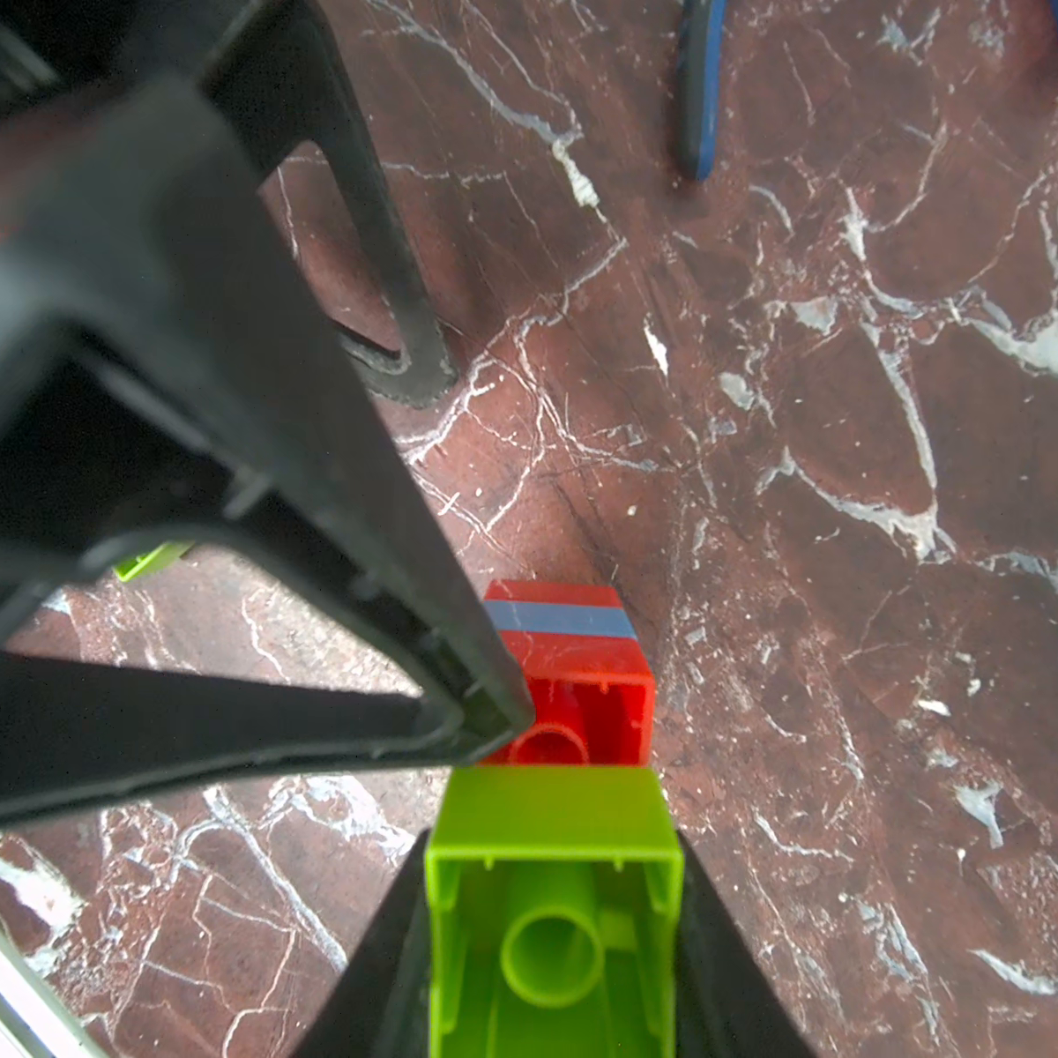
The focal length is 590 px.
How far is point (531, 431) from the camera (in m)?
0.188
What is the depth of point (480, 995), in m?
0.081
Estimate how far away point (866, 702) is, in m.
0.198
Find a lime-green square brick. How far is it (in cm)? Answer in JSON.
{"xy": [553, 850], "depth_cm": 7.3}
